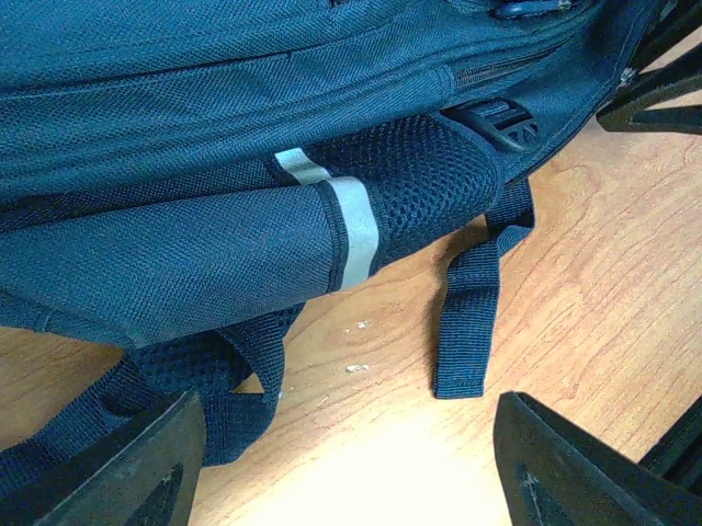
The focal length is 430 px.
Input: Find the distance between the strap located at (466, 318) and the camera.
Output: 7.6 inches
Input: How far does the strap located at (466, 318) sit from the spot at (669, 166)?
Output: 8.2 inches
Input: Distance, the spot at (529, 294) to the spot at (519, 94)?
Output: 4.1 inches
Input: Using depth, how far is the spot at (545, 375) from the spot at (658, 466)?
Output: 3.2 inches
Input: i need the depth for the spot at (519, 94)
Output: 6.7 inches
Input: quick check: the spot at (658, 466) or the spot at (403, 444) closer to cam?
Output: the spot at (403, 444)
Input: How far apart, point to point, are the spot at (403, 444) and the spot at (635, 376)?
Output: 5.5 inches
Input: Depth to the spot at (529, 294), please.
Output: 8.8 inches
